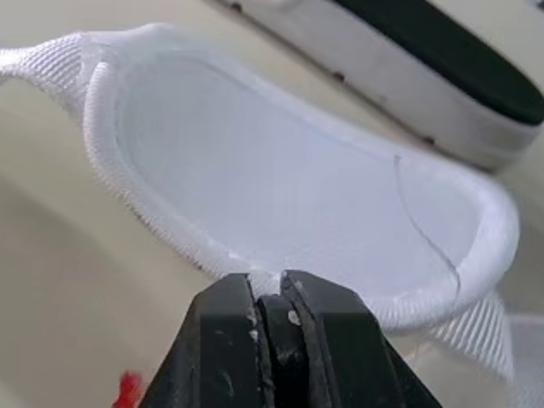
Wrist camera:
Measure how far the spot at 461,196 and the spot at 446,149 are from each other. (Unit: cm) Roughly 11.9 cm.
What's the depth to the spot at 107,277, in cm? Looks like 14.2 cm.
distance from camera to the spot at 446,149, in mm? 280 mm from the camera.
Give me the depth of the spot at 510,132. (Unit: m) The camera is 0.277 m from the spot at 510,132.
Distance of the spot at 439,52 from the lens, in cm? Its depth is about 27.6 cm.
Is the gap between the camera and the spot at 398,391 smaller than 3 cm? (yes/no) No
